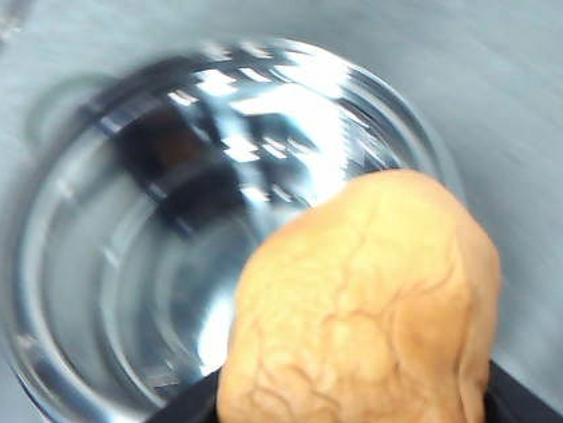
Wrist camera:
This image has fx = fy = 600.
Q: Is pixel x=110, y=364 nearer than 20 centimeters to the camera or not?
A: No
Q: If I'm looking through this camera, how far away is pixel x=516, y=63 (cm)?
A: Around 49.4 centimeters.
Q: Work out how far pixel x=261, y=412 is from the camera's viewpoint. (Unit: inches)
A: 3.5 inches or so.
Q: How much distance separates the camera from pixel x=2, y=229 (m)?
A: Close to 0.341 meters.
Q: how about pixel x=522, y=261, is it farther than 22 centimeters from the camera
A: Yes
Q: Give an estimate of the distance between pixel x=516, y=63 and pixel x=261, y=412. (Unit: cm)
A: About 47.6 centimeters, straight-line.
